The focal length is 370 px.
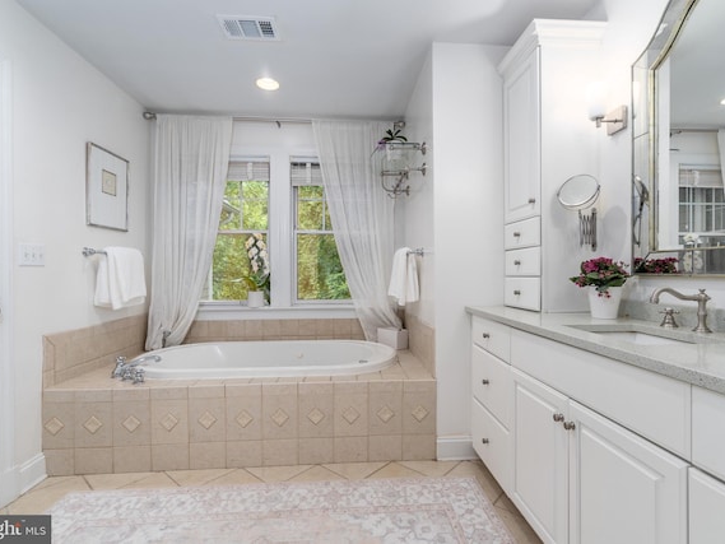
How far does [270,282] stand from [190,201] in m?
0.91

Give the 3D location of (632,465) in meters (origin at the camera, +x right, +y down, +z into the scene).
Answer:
(0.67, 0.48, 0.89)

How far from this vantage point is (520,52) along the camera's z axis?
75.3 inches

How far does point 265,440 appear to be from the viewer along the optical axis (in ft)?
6.82

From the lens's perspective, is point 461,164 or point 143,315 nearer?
point 461,164

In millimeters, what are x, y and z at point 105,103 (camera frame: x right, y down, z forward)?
(-1727, -1129, 2519)

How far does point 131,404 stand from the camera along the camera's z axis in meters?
2.03

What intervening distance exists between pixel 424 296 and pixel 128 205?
227cm

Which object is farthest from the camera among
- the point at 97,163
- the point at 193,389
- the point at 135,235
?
the point at 135,235

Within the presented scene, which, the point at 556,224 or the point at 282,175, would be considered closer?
the point at 556,224

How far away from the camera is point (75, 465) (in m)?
2.02

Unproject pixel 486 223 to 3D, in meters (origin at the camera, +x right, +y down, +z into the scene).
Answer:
(0.72, -0.28, 2.14)

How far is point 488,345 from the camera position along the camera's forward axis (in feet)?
6.00

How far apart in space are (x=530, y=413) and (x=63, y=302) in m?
2.49

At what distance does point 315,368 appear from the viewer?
2220 millimetres

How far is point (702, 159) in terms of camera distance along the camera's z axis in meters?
1.26

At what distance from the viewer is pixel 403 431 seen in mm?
2108

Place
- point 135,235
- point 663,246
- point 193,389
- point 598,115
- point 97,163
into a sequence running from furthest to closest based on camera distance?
1. point 135,235
2. point 97,163
3. point 193,389
4. point 598,115
5. point 663,246

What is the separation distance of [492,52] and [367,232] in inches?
58.6

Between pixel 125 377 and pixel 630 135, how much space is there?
9.47ft

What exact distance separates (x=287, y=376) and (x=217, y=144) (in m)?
2.00

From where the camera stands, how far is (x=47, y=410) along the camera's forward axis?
2012mm

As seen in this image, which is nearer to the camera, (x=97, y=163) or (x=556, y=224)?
(x=556, y=224)
